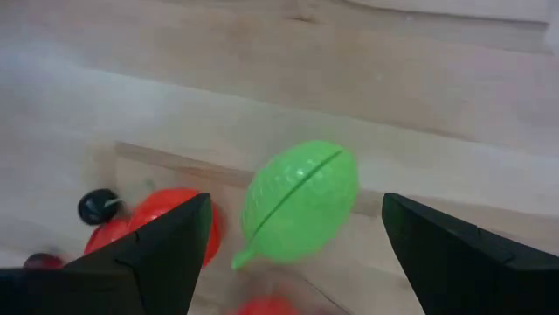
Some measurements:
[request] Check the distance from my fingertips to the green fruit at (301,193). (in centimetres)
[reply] 1.6cm
